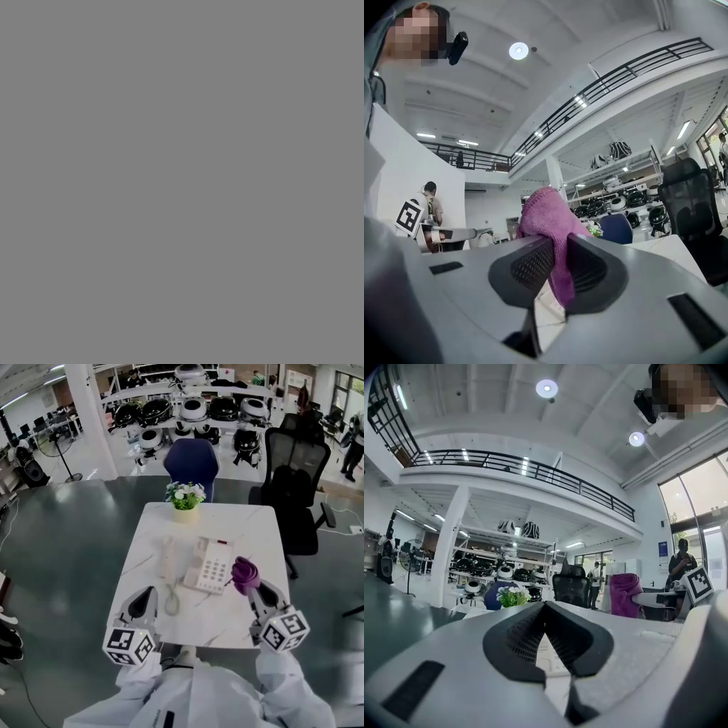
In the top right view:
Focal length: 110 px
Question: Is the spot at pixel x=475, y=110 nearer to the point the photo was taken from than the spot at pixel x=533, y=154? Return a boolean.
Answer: false

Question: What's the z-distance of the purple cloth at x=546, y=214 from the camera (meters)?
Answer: 0.10 metres

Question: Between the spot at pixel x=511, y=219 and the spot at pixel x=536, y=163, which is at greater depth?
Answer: the spot at pixel x=511, y=219

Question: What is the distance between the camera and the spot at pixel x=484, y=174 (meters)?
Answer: 3.91 metres

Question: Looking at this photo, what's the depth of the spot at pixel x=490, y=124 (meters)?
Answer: 5.60 metres

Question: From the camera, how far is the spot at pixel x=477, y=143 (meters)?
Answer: 6.79 metres

